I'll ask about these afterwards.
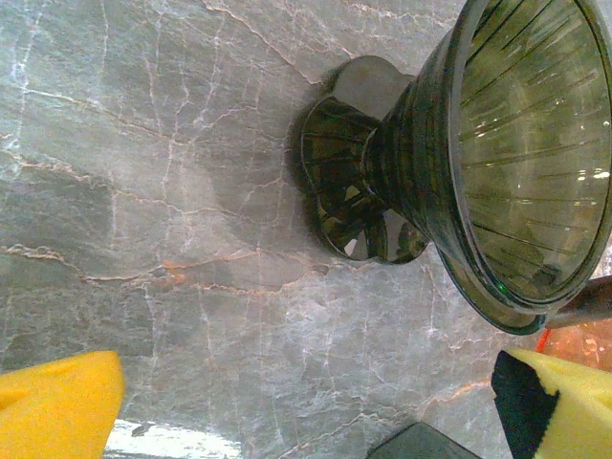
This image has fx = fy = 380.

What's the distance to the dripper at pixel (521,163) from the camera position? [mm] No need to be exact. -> 157
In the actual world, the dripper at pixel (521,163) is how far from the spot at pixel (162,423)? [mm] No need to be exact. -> 176
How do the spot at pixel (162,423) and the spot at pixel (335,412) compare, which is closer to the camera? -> spot at pixel (162,423)
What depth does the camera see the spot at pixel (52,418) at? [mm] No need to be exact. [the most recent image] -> 71
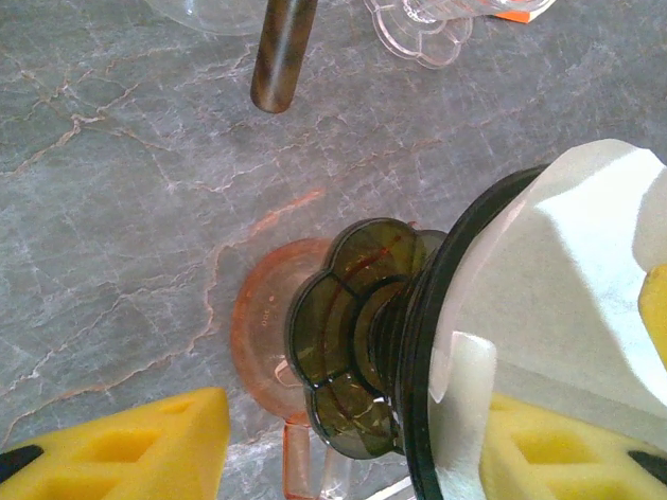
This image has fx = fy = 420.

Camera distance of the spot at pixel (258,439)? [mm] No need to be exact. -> 228
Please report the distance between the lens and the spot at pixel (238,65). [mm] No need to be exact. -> 245
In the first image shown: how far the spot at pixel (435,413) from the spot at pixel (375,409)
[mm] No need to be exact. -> 52
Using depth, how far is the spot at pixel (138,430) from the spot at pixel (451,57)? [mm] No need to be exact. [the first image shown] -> 152
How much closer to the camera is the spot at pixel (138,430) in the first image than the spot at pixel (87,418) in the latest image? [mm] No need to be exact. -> 60
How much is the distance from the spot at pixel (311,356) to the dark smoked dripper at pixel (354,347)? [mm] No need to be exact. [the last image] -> 18
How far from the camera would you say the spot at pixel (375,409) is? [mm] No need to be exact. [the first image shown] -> 194
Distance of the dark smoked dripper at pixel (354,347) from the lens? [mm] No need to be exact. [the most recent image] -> 155
